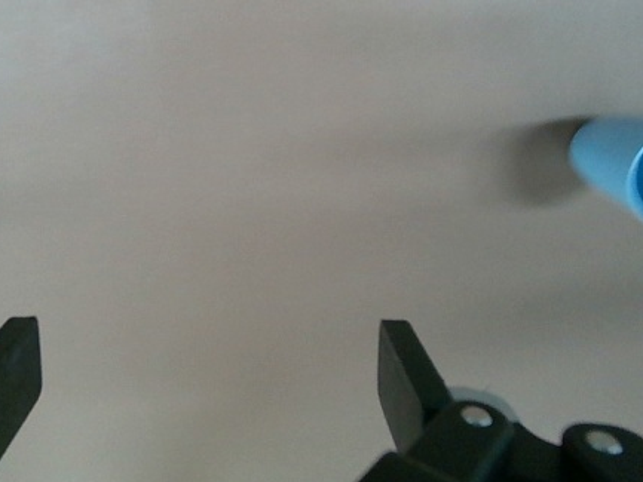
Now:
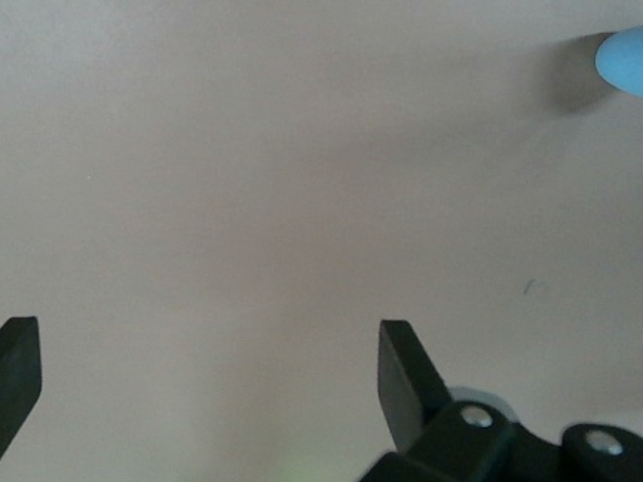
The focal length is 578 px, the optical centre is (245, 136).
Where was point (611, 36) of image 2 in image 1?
[587, 124]
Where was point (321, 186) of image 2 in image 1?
[249, 271]
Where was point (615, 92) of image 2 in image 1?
[585, 188]
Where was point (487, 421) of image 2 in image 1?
on the gripper
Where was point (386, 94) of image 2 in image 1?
[328, 172]
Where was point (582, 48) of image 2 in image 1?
[555, 134]
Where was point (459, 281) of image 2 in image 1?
hidden
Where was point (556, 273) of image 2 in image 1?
[509, 379]
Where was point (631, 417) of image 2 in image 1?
out of view
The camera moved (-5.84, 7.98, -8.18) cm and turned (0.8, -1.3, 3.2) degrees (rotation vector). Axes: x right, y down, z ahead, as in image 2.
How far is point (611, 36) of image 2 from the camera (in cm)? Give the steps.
Match in image 1: (587, 124)
Lens distortion: small
Without the rotation = (587, 124) rotated by (-0.8, 1.3, -3.2) degrees = (604, 112)
Shift in y = 112 − 36 = 76 px
Pixels from centre = 112 − 136 = -24 px
Depth = (focal length × move down − pixels from centre × move ahead) / shift = (578 × 7.98 − (-24) × (-8.18)) / 76 = (4612.44 − 196.32) / 76 = 4416.12 / 76 = 58.1 cm
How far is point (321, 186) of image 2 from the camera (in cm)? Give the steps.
Match in image 1: (249, 271)
Lens distortion: small
Without the rotation = (249, 271) rotated by (-0.8, 1.3, -3.2) degrees = (270, 279)
Shift in y = 279 − 186 = 93 px
Pixels from centre = 279 − 136 = 143 px
Depth = (focal length × move down − pixels from centre × move ahead) / shift = (578 × 7.98 − 143 × (-8.18)) / 93 = (4612.44 − (-1169.74)) / 93 = 5782.18 / 93 = 62.2 cm
